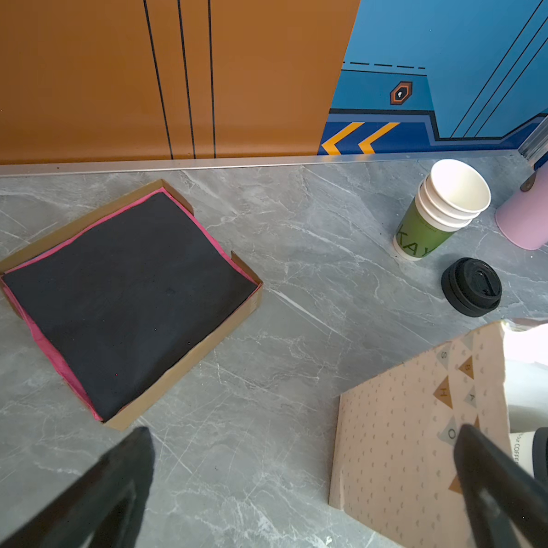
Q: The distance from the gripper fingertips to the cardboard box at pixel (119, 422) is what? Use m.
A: Approximately 0.29m.
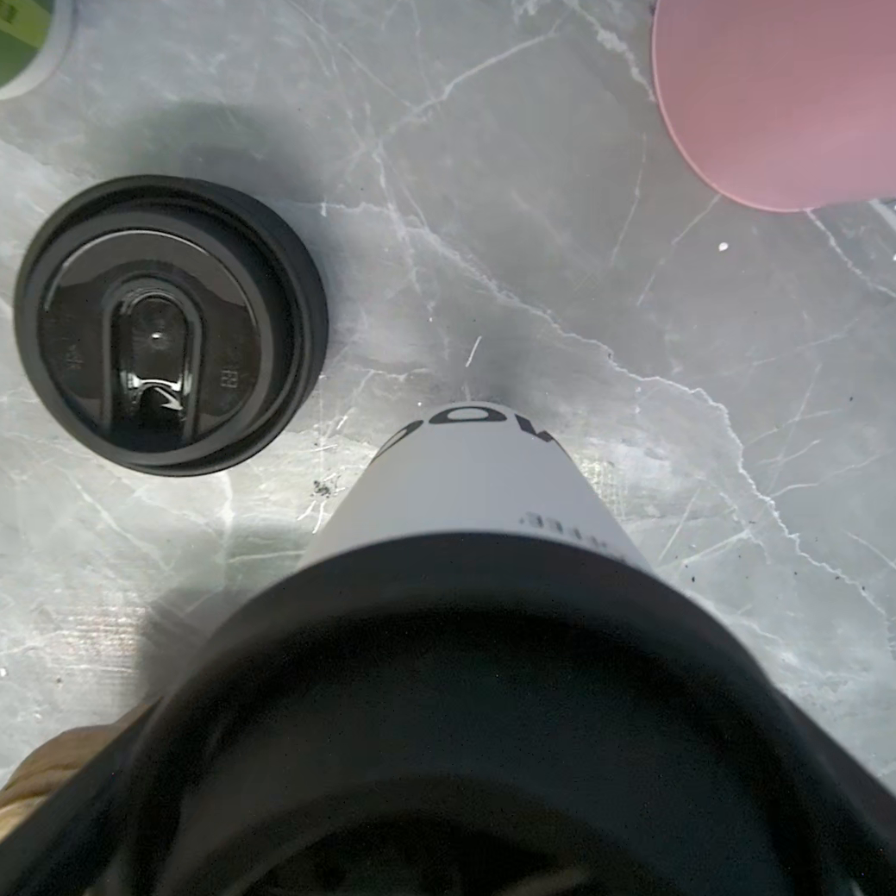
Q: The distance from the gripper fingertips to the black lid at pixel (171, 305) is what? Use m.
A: Approximately 0.14m.
